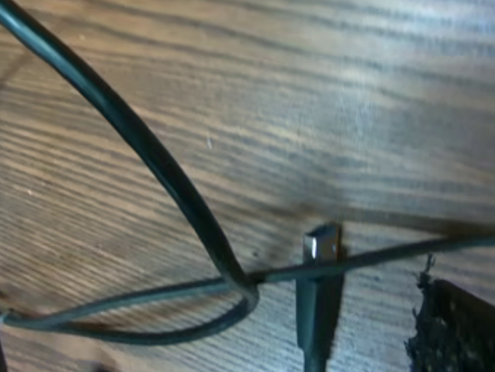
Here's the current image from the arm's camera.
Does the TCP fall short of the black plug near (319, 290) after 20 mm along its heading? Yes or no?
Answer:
yes
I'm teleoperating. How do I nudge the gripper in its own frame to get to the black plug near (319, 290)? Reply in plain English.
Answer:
Measured from the fingertips in the gripper's frame, the black plug near (319, 290) lies 1.5 in to the right, 1.3 in down and 1.5 in forward.
